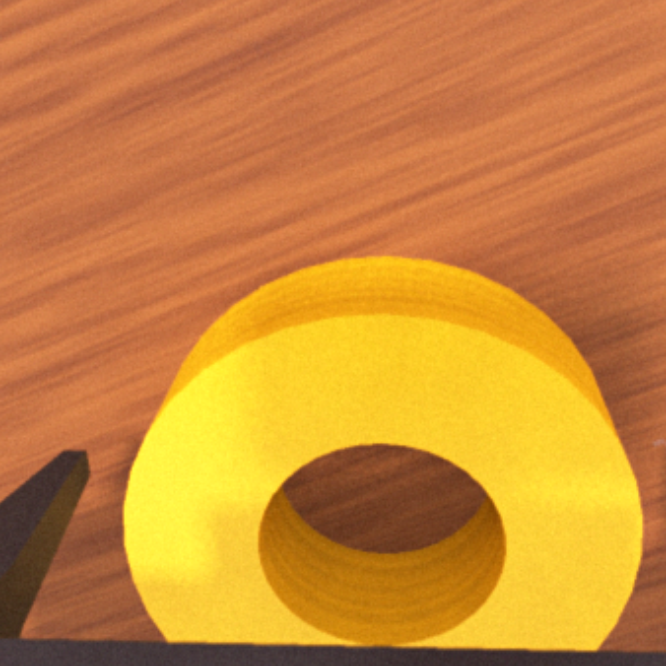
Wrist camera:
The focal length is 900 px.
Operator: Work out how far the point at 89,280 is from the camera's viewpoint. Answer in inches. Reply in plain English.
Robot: Around 4.9 in.
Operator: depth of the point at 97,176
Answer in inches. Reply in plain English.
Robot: Looks like 4.6 in.
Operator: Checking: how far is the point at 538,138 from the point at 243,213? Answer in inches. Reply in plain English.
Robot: The distance is about 1.6 in.
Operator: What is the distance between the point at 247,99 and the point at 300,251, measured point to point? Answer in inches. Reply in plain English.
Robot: Approximately 0.8 in.
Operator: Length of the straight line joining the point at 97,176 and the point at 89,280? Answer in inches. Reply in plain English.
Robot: They're about 0.6 in apart.
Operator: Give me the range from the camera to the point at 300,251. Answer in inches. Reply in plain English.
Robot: Its depth is about 4.7 in.
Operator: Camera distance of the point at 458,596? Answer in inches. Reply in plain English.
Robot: About 4.9 in.
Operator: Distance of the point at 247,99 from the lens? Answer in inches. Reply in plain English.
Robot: About 4.4 in from the camera.
